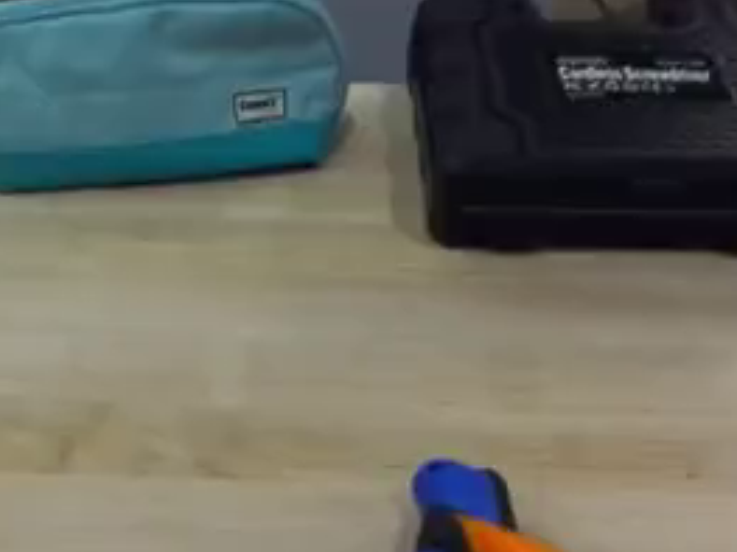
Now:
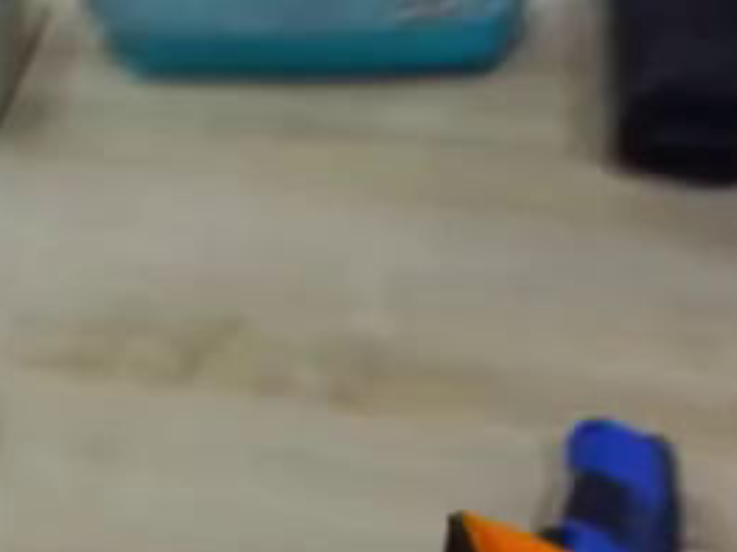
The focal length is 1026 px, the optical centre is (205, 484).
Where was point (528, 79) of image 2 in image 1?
[350, 172]
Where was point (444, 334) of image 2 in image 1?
[296, 402]
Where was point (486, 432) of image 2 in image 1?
[343, 486]
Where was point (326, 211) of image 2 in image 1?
[179, 302]
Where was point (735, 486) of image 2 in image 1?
[569, 511]
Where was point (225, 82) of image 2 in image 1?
[76, 194]
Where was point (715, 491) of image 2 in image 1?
[547, 515]
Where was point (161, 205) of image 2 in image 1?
[24, 309]
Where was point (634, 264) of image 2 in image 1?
[459, 325]
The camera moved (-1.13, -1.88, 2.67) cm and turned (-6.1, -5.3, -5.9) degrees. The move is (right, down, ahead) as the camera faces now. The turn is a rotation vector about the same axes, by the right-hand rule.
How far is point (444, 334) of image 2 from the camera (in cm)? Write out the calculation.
Same point in image 1: (296, 402)
Lens distortion: small
With the camera's turn undone = (296, 402) rotated by (6.1, 5.3, 5.9) degrees = (409, 304)
Parallax in x = 409 - 444 = -35 px
Pixels from centre = 409 - 205 = 204 px
Depth = (focal length * move right - pixels from centre * move ahead) / parallax = (1026 * (-1.13) - 204 * 2.67) / (-35) = (-1159.38 - 544.68) / (-35) = -1704.06 / (-35) = 48.7 cm
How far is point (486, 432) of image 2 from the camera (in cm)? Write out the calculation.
Same point in image 1: (343, 486)
Lens distortion: small
With the camera's turn undone = (343, 486) rotated by (6.1, 5.3, 5.9) degrees = (447, 395)
Parallax in x = 447 - 486 = -39 px
Pixels from centre = 447 - 205 = 242 px
Depth = (focal length * move right - pixels from centre * move ahead) / parallax = (1026 * (-1.13) - 242 * 2.67) / (-39) = (-1159.38 - 646.14) / (-39) = -1805.52 / (-39) = 46.3 cm
